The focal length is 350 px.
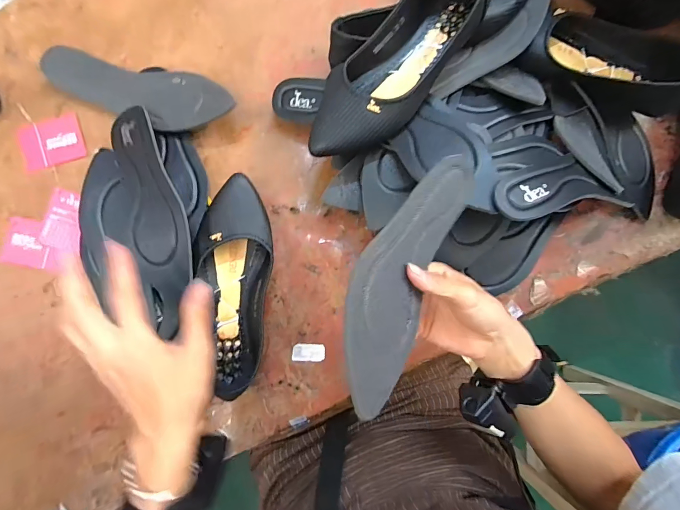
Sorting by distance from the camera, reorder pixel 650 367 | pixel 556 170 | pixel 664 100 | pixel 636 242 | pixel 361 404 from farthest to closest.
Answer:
pixel 650 367
pixel 636 242
pixel 664 100
pixel 556 170
pixel 361 404

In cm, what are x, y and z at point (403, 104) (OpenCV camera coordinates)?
(6.6, -15.5, 36.2)

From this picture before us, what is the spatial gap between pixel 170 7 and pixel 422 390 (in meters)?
0.61

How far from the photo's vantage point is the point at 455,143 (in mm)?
371

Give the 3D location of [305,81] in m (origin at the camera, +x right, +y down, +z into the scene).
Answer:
(-0.042, -0.208, 0.425)

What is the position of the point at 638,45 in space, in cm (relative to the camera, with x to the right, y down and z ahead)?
(37.2, -26.1, 42.9)

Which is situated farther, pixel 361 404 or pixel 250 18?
pixel 250 18

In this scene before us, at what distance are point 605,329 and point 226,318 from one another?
4.094ft

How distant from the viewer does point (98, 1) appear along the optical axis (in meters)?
0.46

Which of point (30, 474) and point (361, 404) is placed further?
point (30, 474)

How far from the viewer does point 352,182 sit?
41.9cm

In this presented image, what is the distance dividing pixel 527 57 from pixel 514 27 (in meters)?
0.04

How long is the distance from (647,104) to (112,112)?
0.66 m

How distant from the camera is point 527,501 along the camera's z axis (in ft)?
1.41

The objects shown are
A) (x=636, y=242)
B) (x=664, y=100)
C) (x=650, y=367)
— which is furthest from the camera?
(x=650, y=367)

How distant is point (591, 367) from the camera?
46.13 inches

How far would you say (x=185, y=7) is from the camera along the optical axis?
1.514 feet

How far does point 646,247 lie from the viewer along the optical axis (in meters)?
0.45

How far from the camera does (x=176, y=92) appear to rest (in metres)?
0.44

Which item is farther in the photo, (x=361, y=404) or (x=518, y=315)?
(x=518, y=315)

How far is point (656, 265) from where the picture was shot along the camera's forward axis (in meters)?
0.98

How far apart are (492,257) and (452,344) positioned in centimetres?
14.8

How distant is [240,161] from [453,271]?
0.30 meters
